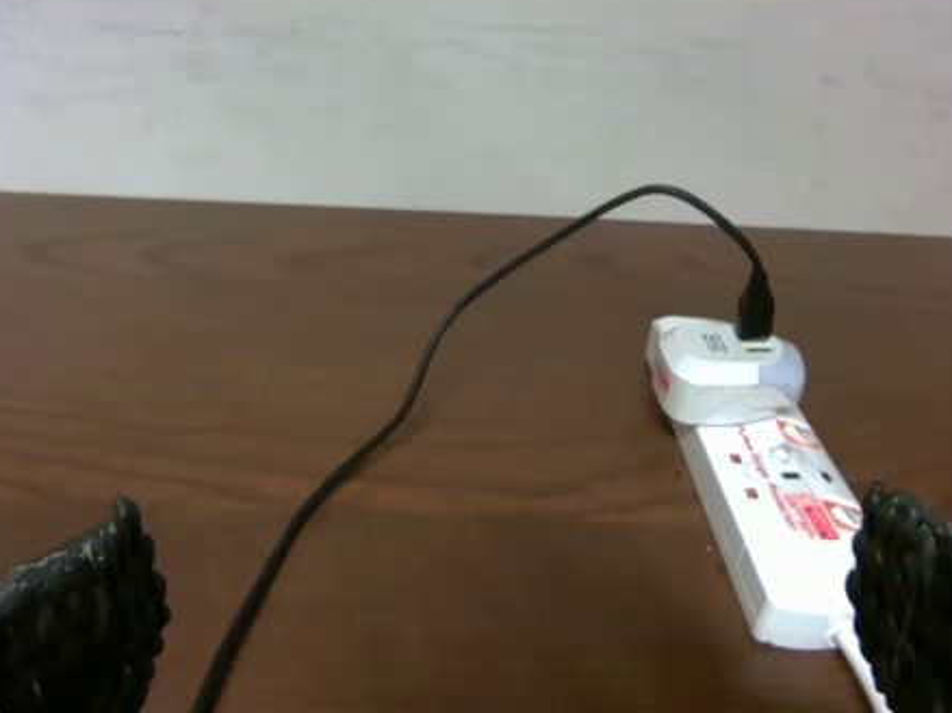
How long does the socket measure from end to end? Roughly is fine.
11 cm
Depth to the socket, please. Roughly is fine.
30 cm
